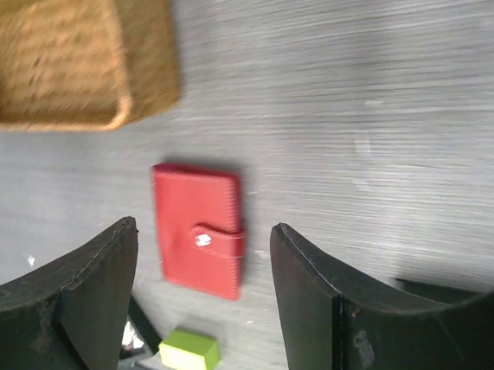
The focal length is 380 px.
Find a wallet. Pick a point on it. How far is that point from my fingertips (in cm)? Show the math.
Where the fingertips would meet: pixel (202, 228), depth: about 14.9 cm
Wallet: pixel (196, 191), depth: about 28.0 cm
Ahead = object depth - fingertip depth = 28.0 - 14.9 = 13.1 cm
Right of the fingertips: about -0.7 cm
Down from the fingertips: about -1.3 cm
Straight-line distance = sqrt(ahead^2 + right^2 + down^2) = sqrt(13.1^2 + (-0.7)^2 + (-1.3)^2) = 13.2 cm
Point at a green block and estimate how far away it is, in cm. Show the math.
Location: (189, 349)
Edges: (161, 343), (218, 362)
Size in the image = sqrt((218 - 161)^2 + (362 - 343)^2) = 60 px
True size: about 5.7 cm
Distance = focal length * true size / size in the image = 380 * 5.7 / 60 = 36.1 cm
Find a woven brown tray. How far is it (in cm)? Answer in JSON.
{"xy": [47, 50], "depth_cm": 34.2}
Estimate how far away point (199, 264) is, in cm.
30.1
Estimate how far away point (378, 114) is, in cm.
21.8
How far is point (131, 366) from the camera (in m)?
0.442
